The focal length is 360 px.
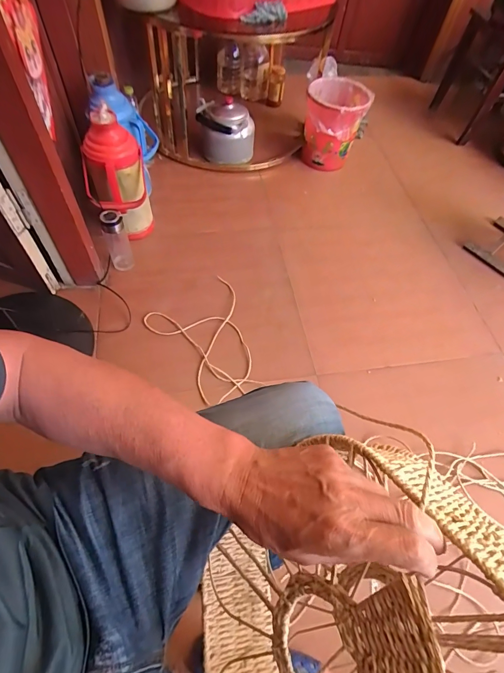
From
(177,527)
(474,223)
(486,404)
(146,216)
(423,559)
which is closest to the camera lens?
(423,559)

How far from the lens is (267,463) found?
11.46 inches

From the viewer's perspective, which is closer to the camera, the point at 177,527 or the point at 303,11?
the point at 177,527

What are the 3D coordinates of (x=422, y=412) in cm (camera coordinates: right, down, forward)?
(45.4, 20.3, 94.9)

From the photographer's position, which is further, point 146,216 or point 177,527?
point 146,216

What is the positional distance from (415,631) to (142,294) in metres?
1.000

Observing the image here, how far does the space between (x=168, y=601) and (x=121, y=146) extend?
3.243ft

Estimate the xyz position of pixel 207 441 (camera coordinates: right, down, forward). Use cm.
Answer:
(-3.7, 8.8, 29.7)

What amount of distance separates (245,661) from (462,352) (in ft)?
3.179

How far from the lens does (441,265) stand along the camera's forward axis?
4.089 feet

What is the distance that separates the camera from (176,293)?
1.084 meters

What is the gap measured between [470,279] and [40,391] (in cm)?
132.7

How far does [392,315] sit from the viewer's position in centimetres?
114.1

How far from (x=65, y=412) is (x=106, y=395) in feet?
0.118

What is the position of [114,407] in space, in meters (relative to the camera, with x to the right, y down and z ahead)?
(-0.118, 0.062, 0.307)

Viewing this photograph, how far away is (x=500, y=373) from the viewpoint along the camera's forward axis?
103.0 cm

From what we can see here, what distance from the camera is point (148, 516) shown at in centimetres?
38.8

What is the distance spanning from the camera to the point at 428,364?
3.429ft

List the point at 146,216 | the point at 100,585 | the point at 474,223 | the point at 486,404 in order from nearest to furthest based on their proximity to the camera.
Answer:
1. the point at 100,585
2. the point at 486,404
3. the point at 146,216
4. the point at 474,223

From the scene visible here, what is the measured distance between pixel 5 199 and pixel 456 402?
1.216 meters

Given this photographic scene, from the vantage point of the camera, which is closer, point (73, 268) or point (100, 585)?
point (100, 585)

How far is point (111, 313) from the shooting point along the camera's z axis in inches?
40.53

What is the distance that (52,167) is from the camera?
2.498 ft
